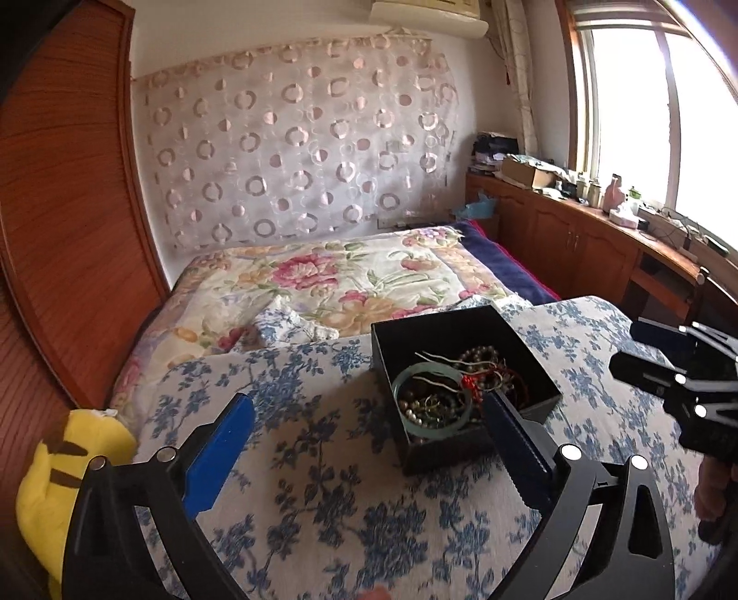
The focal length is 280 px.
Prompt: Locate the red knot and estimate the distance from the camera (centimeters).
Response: [471, 381], 22.3cm

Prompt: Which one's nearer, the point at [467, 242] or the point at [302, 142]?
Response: The point at [467, 242].

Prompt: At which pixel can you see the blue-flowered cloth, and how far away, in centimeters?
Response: [322, 484], 19.1cm

